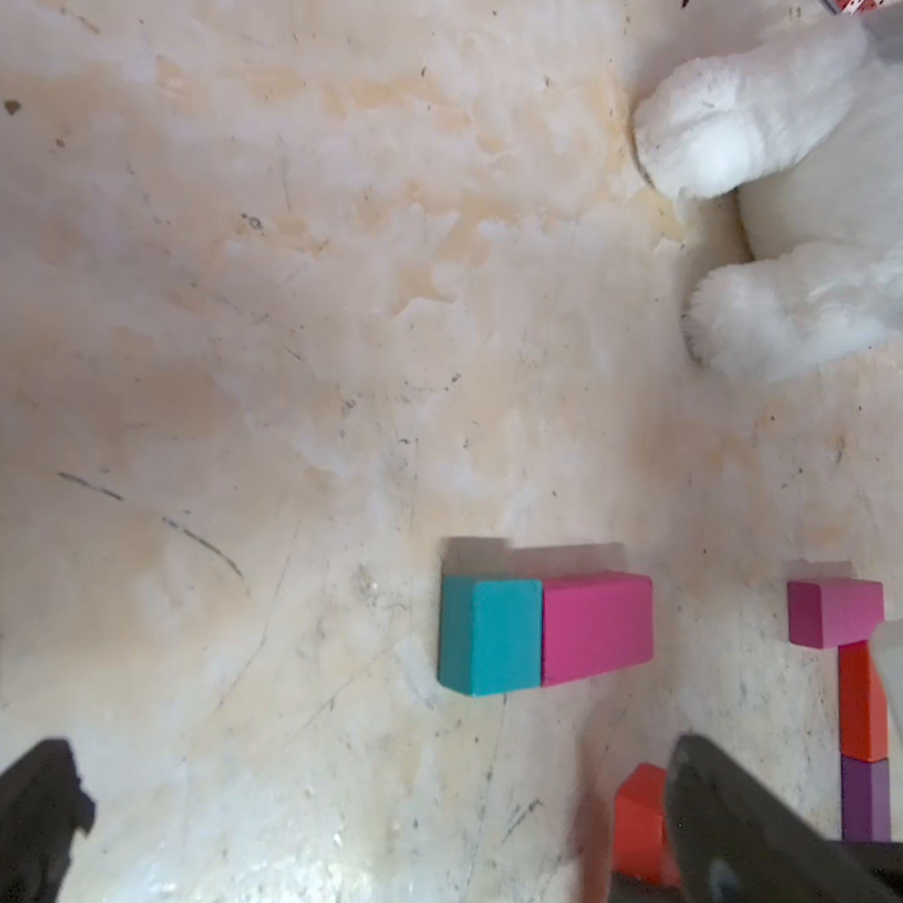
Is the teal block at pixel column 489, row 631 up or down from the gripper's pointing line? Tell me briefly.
The gripper should go down.

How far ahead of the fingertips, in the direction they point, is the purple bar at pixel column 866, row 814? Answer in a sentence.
In the pointing direction, the distance still to close between the jaws and the purple bar at pixel column 866, row 814 is 14.1 centimeters.

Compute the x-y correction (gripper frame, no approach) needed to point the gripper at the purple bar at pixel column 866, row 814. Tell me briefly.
You'd move 26.7 centimeters to the right and 23.4 centimeters down.

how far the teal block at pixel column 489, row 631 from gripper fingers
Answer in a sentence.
The gap from the gripper tips to the teal block at pixel column 489, row 631 is around 8.7 centimeters.

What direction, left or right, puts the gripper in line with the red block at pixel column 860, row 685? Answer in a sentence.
With respect to the fingers, the red block at pixel column 860, row 685 is located on the right.

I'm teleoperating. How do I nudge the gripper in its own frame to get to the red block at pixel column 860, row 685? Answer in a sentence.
You'd move 27.3 centimeters to the right, 18.5 centimeters down and 17.8 centimeters forward.

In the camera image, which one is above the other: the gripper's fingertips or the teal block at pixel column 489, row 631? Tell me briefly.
The teal block at pixel column 489, row 631 appears above the gripper's fingertips in the camera image.

